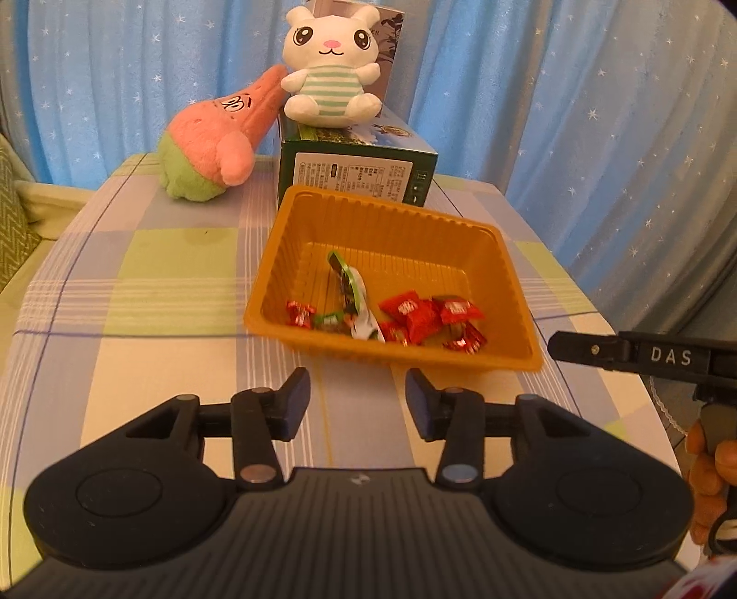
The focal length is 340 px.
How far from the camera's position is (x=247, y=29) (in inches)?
21.92

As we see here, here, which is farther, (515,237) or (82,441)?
(515,237)

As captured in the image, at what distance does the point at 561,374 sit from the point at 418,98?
0.60 meters

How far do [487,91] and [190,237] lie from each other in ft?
2.16

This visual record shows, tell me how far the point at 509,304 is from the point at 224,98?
495 mm

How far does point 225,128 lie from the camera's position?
1.352 ft

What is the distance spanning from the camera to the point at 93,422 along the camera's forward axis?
21.7 cm

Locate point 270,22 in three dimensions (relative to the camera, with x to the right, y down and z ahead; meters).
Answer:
(-0.189, -0.573, 0.548)

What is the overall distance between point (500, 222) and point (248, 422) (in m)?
0.61

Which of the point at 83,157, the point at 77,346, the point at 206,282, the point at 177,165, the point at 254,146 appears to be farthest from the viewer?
the point at 83,157

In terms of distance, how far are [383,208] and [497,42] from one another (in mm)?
517

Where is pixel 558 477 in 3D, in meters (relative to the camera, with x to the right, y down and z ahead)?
(0.039, 0.037, 0.052)

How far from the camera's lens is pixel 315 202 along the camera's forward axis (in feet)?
1.30

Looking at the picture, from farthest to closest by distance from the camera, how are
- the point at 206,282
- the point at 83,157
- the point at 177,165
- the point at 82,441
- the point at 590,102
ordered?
the point at 83,157
the point at 590,102
the point at 177,165
the point at 206,282
the point at 82,441

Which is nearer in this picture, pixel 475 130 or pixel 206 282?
pixel 206 282

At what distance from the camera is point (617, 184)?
0.71 m

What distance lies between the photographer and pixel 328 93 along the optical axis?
363mm

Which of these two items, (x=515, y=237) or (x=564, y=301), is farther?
(x=515, y=237)

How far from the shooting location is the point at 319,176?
0.41 m

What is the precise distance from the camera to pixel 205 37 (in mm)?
534

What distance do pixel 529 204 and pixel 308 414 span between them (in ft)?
2.70

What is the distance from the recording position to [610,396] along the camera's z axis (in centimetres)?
34.8

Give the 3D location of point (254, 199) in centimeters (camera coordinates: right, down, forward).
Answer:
(-15.9, -13.8, 49.0)
